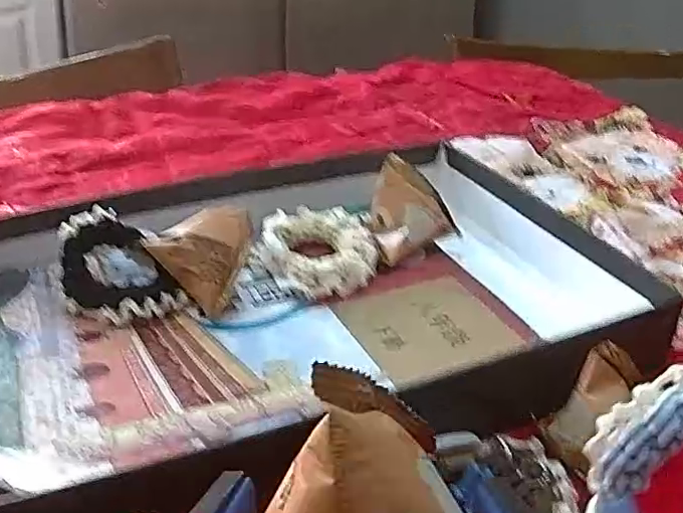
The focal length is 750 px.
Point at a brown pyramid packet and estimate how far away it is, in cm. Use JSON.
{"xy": [201, 250], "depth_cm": 35.1}
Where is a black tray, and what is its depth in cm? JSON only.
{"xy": [524, 386], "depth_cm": 29.6}
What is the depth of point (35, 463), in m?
0.268
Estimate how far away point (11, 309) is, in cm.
35.3
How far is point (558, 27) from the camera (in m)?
1.493
